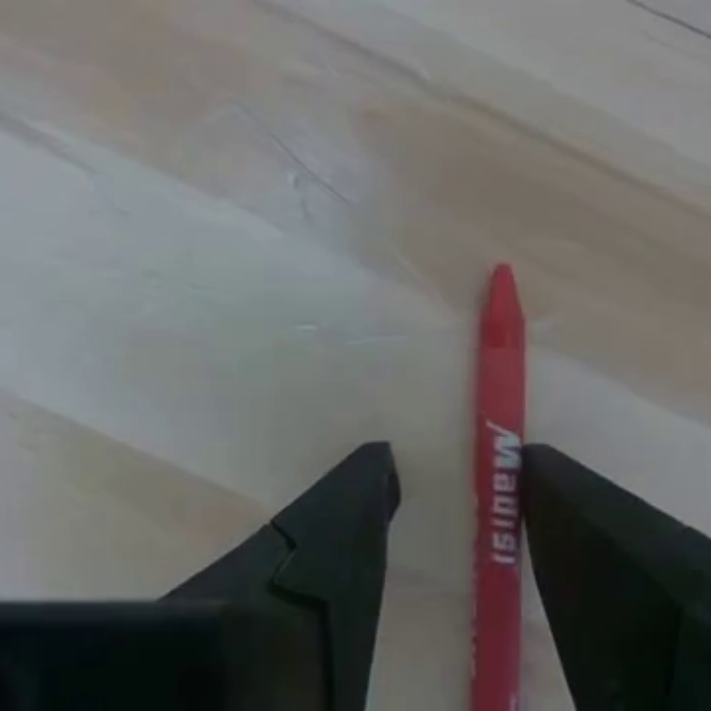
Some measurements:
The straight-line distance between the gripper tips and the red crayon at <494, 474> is 0.3 inches.
